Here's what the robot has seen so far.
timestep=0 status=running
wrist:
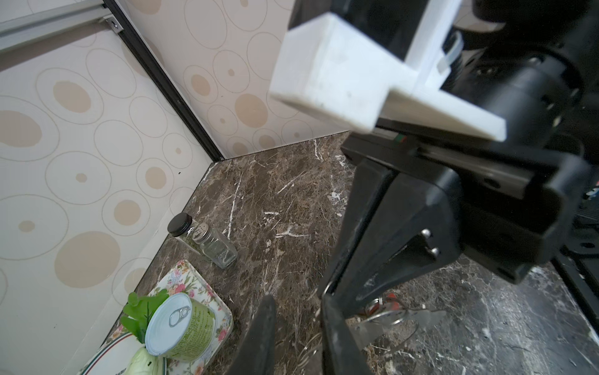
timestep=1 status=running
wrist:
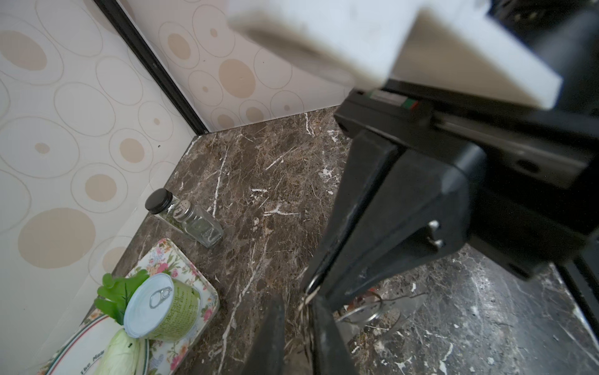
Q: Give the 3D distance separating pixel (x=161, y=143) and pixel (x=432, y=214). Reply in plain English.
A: Around 27.7 inches.
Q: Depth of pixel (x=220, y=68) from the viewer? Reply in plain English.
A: About 22.6 inches from the camera.
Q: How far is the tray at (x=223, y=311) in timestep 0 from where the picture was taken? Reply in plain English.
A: Somewhere near 13.8 inches.
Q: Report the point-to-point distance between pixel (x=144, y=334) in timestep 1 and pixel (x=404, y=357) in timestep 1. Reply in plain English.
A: Roughly 12.2 inches in a straight line.
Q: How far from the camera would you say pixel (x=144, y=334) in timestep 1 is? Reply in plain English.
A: It's about 10.3 inches away.
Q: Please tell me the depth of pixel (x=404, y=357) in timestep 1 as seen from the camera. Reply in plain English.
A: Pixel (x=404, y=357) in timestep 1 sits about 8.8 inches away.
